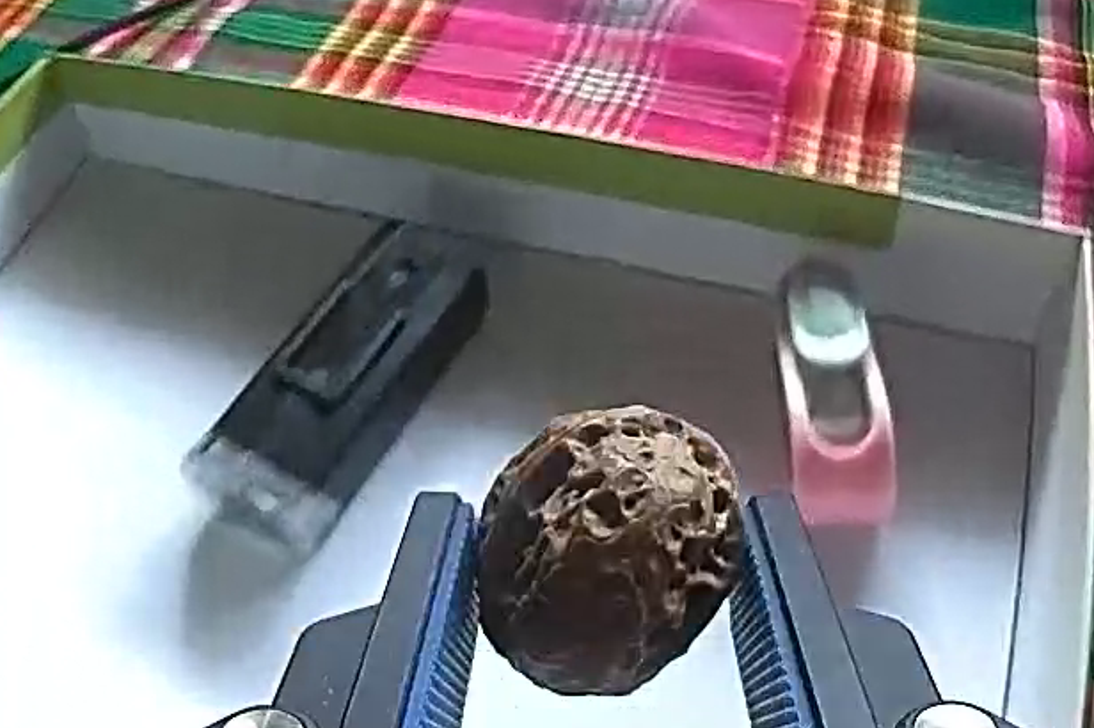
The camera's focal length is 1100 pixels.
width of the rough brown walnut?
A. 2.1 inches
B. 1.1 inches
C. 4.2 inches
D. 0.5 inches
B
